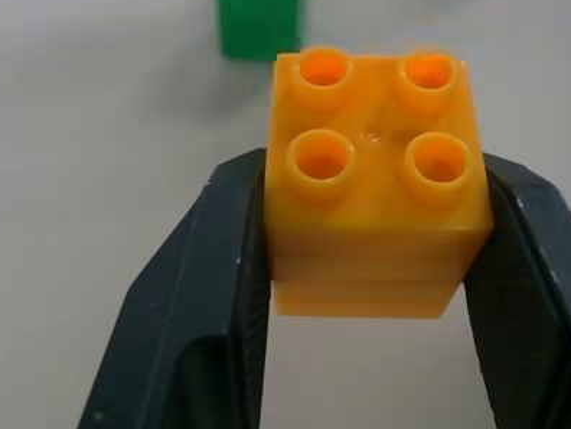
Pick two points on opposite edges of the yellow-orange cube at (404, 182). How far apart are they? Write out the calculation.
Real size ≈ 3.2 cm
Opposite edges: (266, 182), (486, 182)
Size in the image = 486 − 266 = 220 px
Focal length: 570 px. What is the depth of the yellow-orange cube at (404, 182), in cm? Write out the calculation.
Depth = focal length × real size ÷ size in the image = 570 × 3.2 ÷ 220 = 8.3 cm
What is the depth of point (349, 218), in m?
0.078
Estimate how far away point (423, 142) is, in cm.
8.1
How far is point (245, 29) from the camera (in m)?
0.209
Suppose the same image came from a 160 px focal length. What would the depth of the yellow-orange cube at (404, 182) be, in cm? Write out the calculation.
Depth = focal length × real size ÷ size in the image = 160 × 3.2 ÷ 220 = 2.3 cm
